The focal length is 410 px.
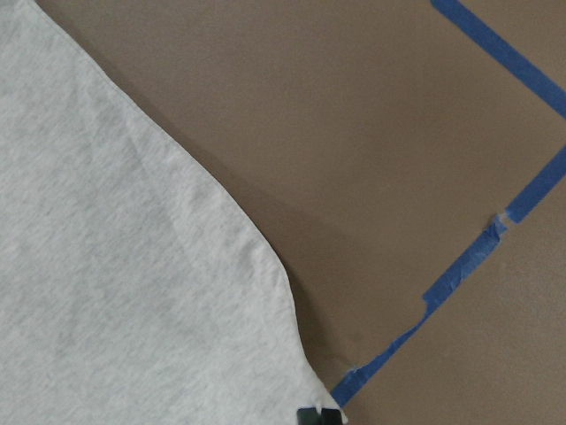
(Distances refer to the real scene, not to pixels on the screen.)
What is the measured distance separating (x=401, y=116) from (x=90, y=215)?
0.175m

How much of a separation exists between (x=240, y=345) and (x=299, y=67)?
14.6 centimetres

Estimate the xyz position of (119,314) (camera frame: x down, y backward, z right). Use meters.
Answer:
(0.056, -0.220, -0.088)

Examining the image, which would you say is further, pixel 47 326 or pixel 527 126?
pixel 47 326

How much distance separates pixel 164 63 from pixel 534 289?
224mm

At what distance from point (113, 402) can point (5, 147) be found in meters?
0.155

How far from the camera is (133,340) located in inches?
8.62

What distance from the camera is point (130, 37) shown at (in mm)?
224

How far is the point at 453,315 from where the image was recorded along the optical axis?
0.207 m

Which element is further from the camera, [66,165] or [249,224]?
[66,165]

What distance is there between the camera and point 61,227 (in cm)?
22.7

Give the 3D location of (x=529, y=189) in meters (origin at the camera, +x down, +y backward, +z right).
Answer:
(-0.010, -0.203, 0.122)

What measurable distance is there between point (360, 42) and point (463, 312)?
147mm

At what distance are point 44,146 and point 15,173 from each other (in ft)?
0.076

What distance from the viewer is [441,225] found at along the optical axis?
20.7 centimetres

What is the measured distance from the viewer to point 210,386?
211mm

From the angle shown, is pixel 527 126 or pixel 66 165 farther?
pixel 66 165

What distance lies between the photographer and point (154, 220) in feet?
0.712

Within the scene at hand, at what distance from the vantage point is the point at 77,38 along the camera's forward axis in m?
0.227

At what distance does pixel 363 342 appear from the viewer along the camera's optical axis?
0.696 ft

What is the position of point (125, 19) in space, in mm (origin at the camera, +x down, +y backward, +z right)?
(-105, -224, -87)
